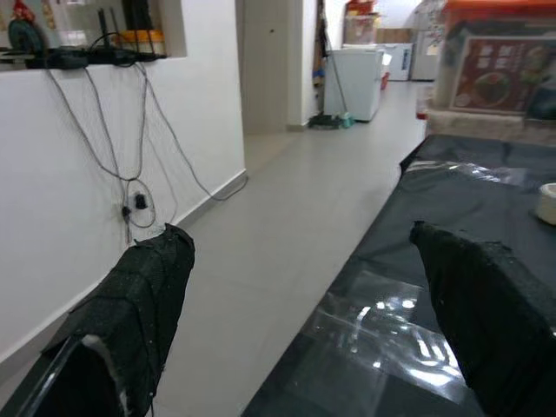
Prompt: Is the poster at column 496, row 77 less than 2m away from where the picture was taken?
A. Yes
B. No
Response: A. Yes

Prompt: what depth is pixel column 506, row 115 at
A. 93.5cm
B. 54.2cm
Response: A. 93.5cm

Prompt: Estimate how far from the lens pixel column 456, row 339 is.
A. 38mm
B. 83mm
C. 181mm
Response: B. 83mm

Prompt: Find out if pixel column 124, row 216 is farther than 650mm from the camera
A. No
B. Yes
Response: B. Yes

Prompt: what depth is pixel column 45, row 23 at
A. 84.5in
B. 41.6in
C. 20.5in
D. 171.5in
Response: B. 41.6in

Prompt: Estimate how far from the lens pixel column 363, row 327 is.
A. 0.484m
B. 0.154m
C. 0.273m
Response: C. 0.273m

